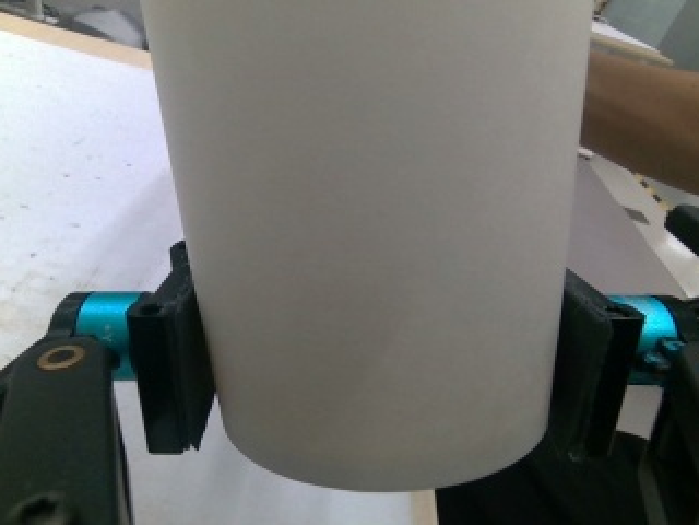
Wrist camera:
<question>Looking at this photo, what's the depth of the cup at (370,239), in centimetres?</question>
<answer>6.1 centimetres, roughly.</answer>
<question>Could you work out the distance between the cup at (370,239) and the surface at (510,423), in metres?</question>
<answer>I'd say 0.038 metres.</answer>
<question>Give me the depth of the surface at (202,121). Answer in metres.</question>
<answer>Roughly 0.061 metres.</answer>
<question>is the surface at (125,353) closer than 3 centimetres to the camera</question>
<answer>no</answer>
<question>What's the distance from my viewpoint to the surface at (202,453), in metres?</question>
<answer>The depth is 0.179 metres.</answer>
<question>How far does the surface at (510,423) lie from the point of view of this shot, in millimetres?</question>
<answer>That's 75 millimetres.</answer>
